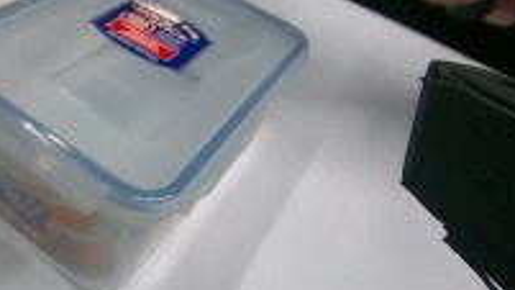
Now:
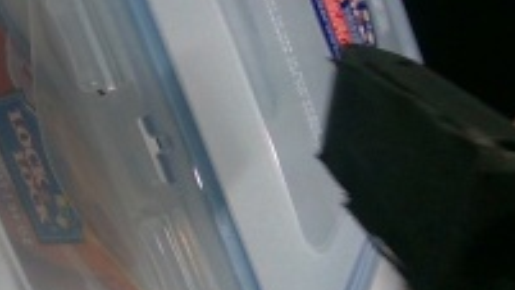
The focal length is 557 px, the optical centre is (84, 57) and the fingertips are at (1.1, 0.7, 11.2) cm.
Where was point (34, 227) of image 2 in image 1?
[36, 226]
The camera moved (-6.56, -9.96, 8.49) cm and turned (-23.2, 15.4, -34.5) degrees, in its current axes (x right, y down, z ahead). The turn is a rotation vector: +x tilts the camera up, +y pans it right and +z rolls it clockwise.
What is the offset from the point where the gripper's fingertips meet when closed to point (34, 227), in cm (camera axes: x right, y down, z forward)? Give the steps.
In image 1: (36, 226)
Lens distortion: small
Without the rotation = (36, 226) rotated by (23.2, -15.4, 34.5) degrees = (-138, -95)
Parallax in y = -95 − 227 = -322 px
Pixels from centre = -95 − 57 = -152 px
Depth = (focal length × move down − pixels from centre × move ahead) ÷ parallax = (557 × (-9.96) − (-152) × 8.49) ÷ (-322) = (-5547.72 − (-1290.48)) ÷ (-322) = -4257.24 ÷ (-322) = 13.2 cm
Right of the camera = (x − centre x) × depth ÷ focal length = (34 − 84) × 13.2 ÷ 557 = -1.2 cm
Down from the camera = (y − centre y) × depth ÷ focal length = (227 − 57) × 13.2 ÷ 557 = 4.0 cm
From the fingertips = (right, down, depth) − fingertips = (-1.2, 4.0, 13.2) − (1.1, 0.7, 11.2) = (-2.3, 3.3, 2.0) cm
If I closed now, would that point be between the fingertips? no
